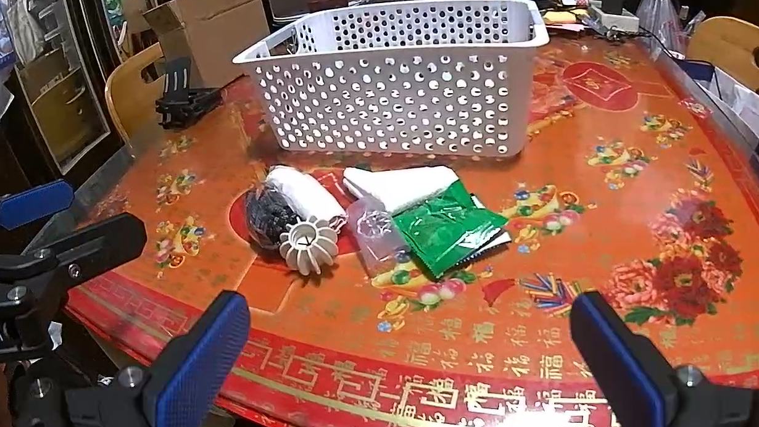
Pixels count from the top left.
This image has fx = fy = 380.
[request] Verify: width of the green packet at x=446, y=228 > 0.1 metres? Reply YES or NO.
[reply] NO
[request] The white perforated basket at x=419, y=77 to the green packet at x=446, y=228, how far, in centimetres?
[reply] They're about 12.8 centimetres apart.
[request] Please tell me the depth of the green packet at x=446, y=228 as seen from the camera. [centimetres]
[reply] Its depth is about 27.7 centimetres.
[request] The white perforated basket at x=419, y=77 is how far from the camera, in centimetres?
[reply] Close to 31.1 centimetres.
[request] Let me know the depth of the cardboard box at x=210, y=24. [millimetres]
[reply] I'd estimate 585 millimetres.
